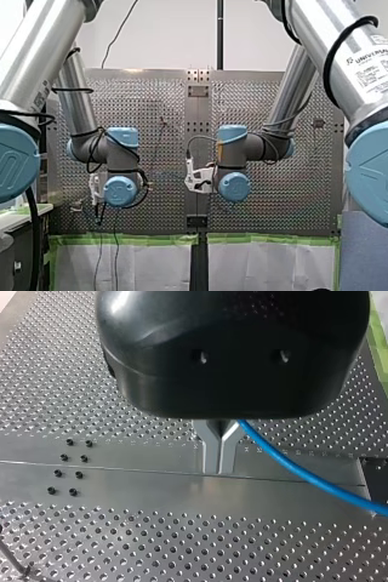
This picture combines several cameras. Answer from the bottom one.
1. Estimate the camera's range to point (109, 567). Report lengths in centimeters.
44.4 centimeters
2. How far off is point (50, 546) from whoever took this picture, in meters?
0.460 meters
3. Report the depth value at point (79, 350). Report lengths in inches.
29.0 inches
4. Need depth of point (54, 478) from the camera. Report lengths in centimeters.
53.0 centimeters
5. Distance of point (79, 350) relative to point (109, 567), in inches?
18.1 inches
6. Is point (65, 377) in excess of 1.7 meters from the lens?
no
